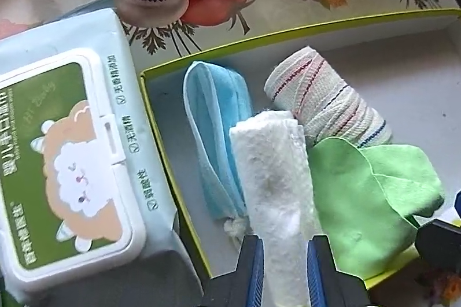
If the image's left-right axis were reversed, which side of the blue face mask would the striped bandage roll be on: left or right?
(A) right
(B) left
=> B
If the blue face mask were pushed straight toward the striped bandage roll, which way would it move from the camera's view, right or left?
(A) right
(B) left
=> A
